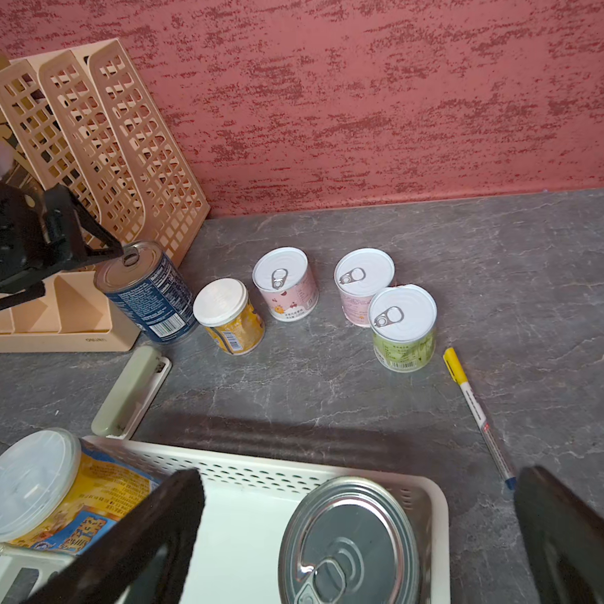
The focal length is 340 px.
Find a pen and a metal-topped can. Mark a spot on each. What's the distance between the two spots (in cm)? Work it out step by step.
Pen: at (495, 447), depth ≈ 32.3 cm
Metal-topped can: at (347, 552), depth ≈ 20.8 cm
Gap across the image ≈ 14.0 cm
Depth gap = 32.3 - 20.8 = 11.5 cm
Total distance = √(gap across the image² + depth gap²) = √(14.0² + 11.5²) = 18.1 cm
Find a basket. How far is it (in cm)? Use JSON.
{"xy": [256, 489], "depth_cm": 32.7}
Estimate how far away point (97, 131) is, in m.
0.532
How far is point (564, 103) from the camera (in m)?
0.483
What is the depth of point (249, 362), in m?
0.442
